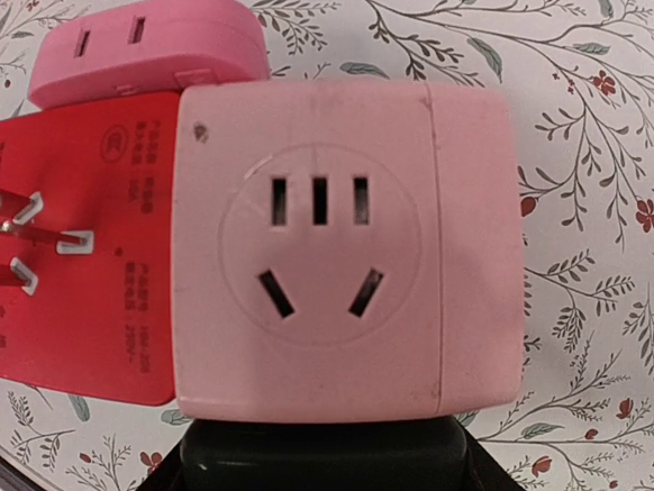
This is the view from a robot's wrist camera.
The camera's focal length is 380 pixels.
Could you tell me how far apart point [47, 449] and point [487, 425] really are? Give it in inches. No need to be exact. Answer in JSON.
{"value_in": 10}
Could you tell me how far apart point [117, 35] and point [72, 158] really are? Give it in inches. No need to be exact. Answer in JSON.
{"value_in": 1}
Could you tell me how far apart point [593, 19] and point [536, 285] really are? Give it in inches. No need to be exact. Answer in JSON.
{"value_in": 7}
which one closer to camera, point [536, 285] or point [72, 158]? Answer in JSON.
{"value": "point [72, 158]"}
